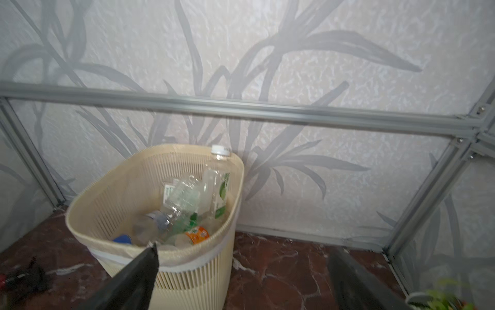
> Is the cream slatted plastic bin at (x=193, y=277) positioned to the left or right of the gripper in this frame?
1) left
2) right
1
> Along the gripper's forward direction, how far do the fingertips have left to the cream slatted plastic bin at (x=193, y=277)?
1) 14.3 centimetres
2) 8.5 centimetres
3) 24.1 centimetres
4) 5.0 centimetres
2
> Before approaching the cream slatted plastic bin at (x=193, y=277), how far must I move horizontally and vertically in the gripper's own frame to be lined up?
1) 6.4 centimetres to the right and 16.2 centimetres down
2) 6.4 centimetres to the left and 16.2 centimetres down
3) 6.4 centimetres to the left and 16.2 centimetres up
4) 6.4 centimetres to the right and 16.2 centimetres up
2
